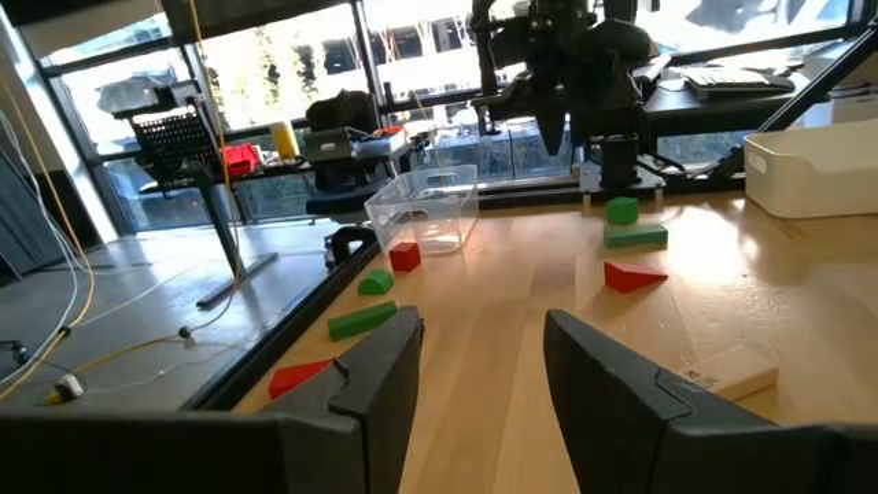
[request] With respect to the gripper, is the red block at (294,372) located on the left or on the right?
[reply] left
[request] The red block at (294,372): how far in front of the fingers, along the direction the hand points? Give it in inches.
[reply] 9.5
